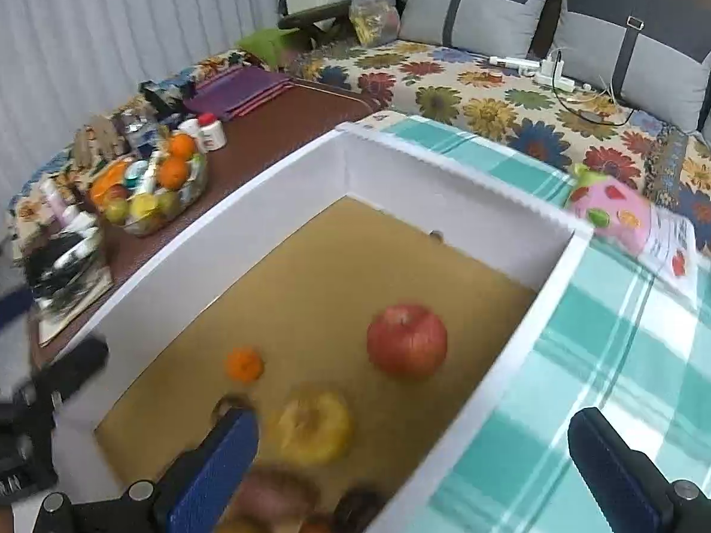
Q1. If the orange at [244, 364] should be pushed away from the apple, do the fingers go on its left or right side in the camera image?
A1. Right

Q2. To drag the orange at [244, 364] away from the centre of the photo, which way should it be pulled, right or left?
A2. Left

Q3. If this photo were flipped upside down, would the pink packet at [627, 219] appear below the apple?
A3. Yes

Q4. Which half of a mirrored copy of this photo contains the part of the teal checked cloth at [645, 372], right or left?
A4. Left

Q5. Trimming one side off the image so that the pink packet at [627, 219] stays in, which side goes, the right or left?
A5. Left

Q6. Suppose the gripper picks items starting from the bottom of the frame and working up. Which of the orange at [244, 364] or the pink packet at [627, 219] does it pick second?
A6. The pink packet

